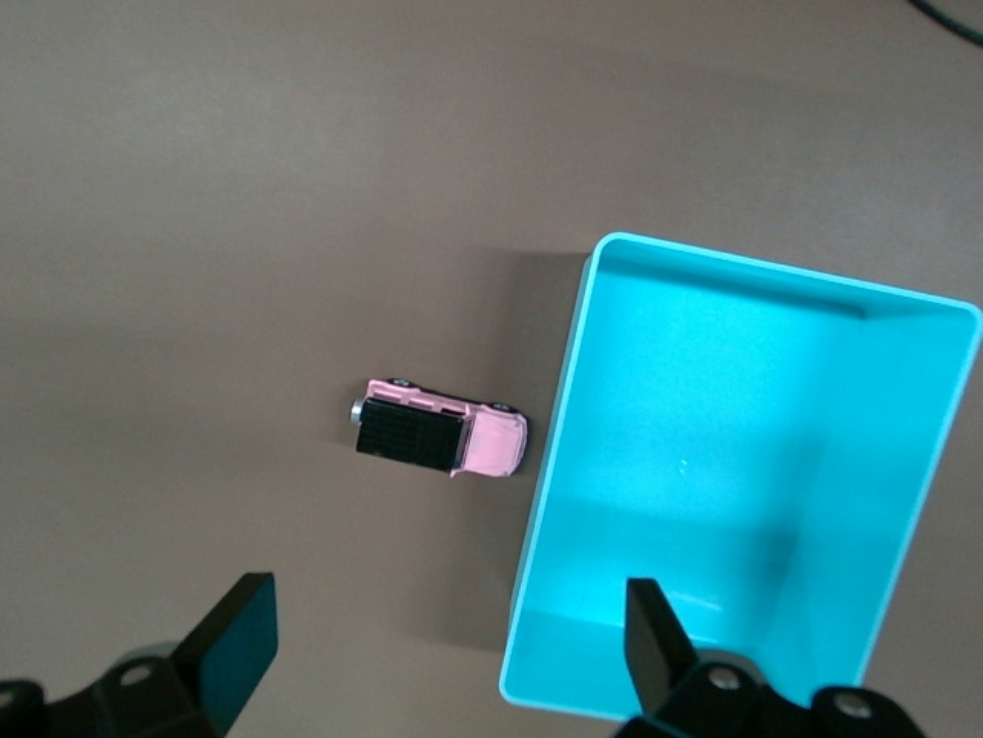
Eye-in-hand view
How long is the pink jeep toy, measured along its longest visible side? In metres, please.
about 0.118 m
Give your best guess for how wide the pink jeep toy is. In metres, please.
about 0.049 m
